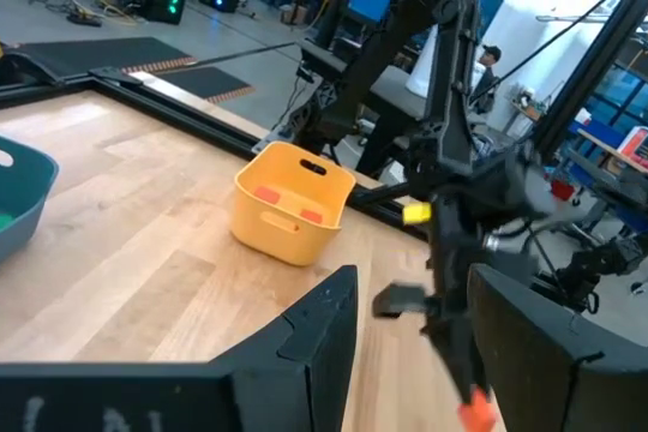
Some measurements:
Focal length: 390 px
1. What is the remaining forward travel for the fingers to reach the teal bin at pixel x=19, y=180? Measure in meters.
0.238 meters.
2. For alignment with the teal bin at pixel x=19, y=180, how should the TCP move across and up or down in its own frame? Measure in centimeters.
32.9 centimeters to the left / 2.9 centimeters down.
